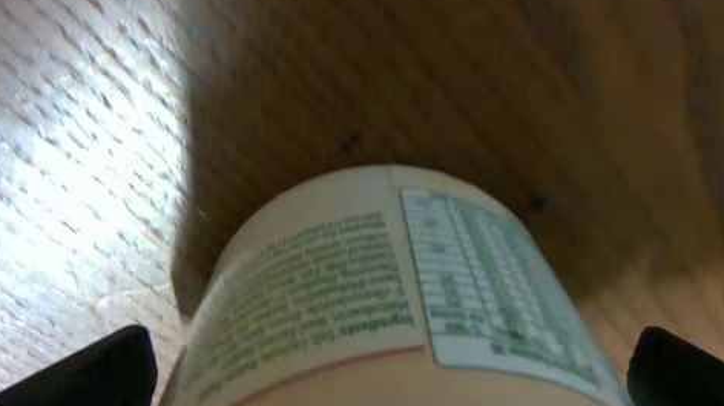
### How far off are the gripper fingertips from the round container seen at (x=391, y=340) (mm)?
Approximately 39mm.

